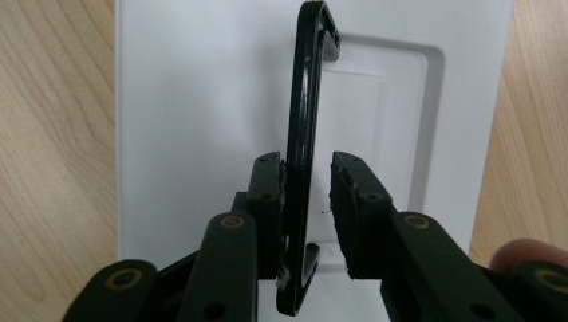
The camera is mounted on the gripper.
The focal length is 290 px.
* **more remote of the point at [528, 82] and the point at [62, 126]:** point at [528, 82]
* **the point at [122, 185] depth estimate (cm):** 12
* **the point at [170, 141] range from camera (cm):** 12
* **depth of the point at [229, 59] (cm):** 12
